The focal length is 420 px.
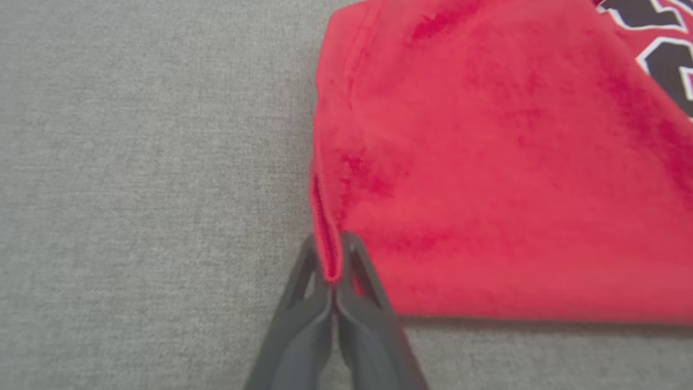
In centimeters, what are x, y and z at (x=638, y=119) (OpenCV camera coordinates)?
(10.2, -2.6, 14.5)

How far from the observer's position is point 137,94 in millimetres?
155

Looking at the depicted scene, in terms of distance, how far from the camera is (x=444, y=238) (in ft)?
0.40

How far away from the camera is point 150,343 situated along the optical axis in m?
0.10

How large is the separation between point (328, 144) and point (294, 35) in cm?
8.5

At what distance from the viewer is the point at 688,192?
13.7cm

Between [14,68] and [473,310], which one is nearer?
[473,310]

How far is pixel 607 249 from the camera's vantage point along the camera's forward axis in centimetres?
12.6

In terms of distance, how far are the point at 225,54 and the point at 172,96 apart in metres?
0.03

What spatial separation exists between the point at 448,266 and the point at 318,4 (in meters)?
0.16

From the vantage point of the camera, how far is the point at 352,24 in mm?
167

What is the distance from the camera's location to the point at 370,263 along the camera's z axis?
0.09 meters

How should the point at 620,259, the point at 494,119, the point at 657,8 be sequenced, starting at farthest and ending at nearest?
1. the point at 657,8
2. the point at 494,119
3. the point at 620,259

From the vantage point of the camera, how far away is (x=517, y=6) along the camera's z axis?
0.17 metres

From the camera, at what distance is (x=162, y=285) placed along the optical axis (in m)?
0.11

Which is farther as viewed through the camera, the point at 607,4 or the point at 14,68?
the point at 607,4

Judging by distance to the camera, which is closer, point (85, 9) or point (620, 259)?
point (620, 259)

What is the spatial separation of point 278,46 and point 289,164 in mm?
70

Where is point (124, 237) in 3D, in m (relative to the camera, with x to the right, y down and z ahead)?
(-0.063, 0.012, 0.118)

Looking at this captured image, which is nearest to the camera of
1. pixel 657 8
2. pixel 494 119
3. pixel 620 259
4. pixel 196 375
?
pixel 196 375

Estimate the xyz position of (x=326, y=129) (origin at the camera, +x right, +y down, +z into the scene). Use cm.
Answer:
(-0.7, -2.1, 13.4)

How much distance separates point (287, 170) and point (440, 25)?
8.9 cm

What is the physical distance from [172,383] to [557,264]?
10.7 cm
